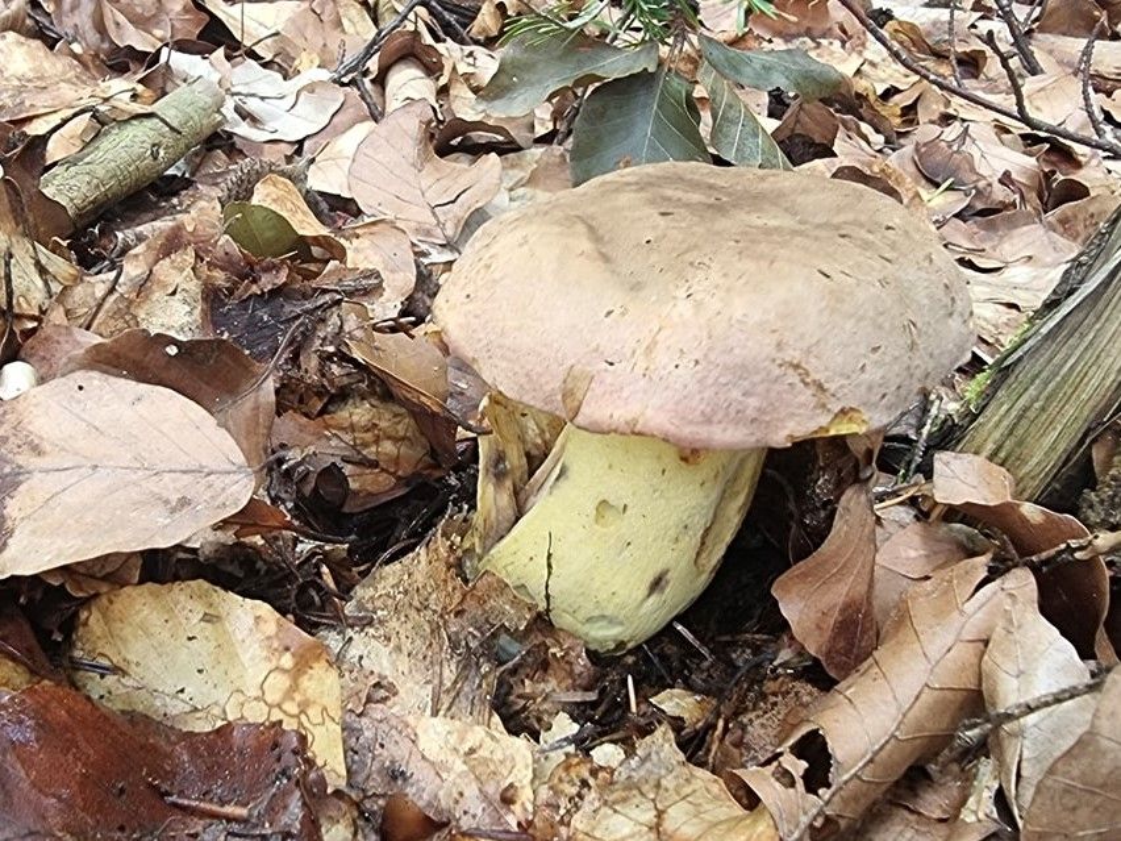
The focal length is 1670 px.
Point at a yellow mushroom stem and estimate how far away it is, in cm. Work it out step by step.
Location: (619, 529)
Edge pixels: (479, 569), (753, 490)
Size in pixels = sqrt((753 - 479)**2 + (569 - 490)**2) = 285 px
True size ~ 6.7 cm
Depth = focal length * true size / size in pixels = 1670 * 6.7 / 285 = 39.3 cm
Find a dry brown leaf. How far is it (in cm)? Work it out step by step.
Location: (211, 665)
Edge pixels: (79, 623), (340, 704)
Size in pixels = sqrt((340 - 79)**2 + (704 - 623)**2) = 273 px
True size ~ 6.0 cm
Depth = focal length * true size / size in pixels = 1670 * 6.0 / 273 = 36.7 cm
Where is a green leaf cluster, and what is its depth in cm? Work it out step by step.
Location: (650, 99)
Edge pixels: (484, 88), (829, 94)
Size in pixels = sqrt((829 - 484)**2 + (94 - 88)**2) = 345 px
True size ~ 11.0 cm
Depth = focal length * true size / size in pixels = 1670 * 11.0 / 345 = 53.2 cm
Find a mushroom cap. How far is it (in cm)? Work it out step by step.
Location: (709, 305)
Edge pixels: (437, 302), (966, 309)
Size in pixels = sqrt((966 - 437)**2 + (309 - 302)**2) = 529 px
True size ~ 10.9 cm
Depth = focal length * true size / size in pixels = 1670 * 10.9 / 529 = 34.4 cm
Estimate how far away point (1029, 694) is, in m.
0.344
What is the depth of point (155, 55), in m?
0.688
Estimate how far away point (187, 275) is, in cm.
48.2
